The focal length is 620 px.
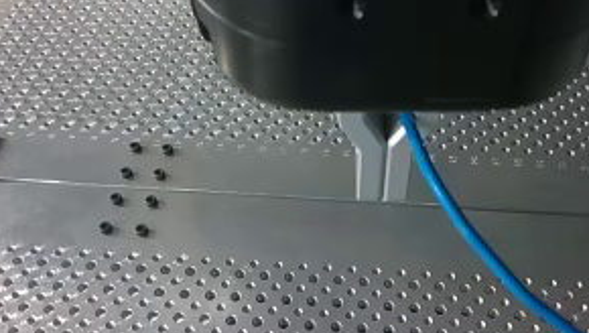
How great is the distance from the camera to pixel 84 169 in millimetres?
575

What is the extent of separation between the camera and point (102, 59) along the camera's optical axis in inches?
26.40

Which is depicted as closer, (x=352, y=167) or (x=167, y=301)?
(x=167, y=301)

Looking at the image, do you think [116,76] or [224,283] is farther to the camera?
[116,76]

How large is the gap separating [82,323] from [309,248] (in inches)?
7.20

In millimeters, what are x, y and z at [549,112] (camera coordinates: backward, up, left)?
(-600, 54, -253)

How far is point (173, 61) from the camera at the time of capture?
0.666 m

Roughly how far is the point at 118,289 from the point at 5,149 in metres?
0.198

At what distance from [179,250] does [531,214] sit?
301 millimetres

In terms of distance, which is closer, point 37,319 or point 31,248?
point 37,319

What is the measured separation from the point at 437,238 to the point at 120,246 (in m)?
0.263

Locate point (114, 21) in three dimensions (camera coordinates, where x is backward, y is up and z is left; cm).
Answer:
(-71.3, 16.4, 20.2)

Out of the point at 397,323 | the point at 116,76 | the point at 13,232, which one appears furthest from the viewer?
the point at 116,76

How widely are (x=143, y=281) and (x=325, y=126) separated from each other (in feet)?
0.728

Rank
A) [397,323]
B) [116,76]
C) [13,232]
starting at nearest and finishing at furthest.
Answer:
[397,323]
[13,232]
[116,76]

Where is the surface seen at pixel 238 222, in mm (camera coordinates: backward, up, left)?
(-531, -48, 48)

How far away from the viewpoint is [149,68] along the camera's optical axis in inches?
26.00

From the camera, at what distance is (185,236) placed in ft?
1.720

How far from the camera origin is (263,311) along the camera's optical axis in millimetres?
478

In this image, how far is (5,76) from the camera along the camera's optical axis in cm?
65.9

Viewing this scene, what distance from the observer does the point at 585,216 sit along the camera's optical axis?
0.522m

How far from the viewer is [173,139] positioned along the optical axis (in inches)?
23.40

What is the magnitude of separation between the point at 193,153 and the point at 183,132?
2.9 cm
